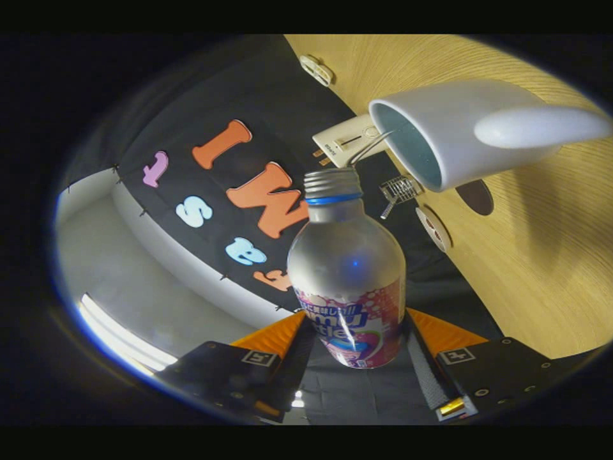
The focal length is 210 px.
- The bottle at pixel (347,281) — depth, in cm?
- The camera is separated from the bottle at pixel (347,281) by 9.0 centimeters.
- Let me know the depth of point (242,365). [cm]
- Looking through the camera, point (242,365) is about 6.9 centimeters away.
- In the actual world, point (319,219) is how far from the bottle at pixel (347,281), in cm?
- Measured point to point, point (319,219) and the bottle at pixel (347,281) are 3.6 centimeters apart.
- distance from camera to point (444,337), in cm?
- The distance from the camera to point (444,337) is 7.8 centimeters.
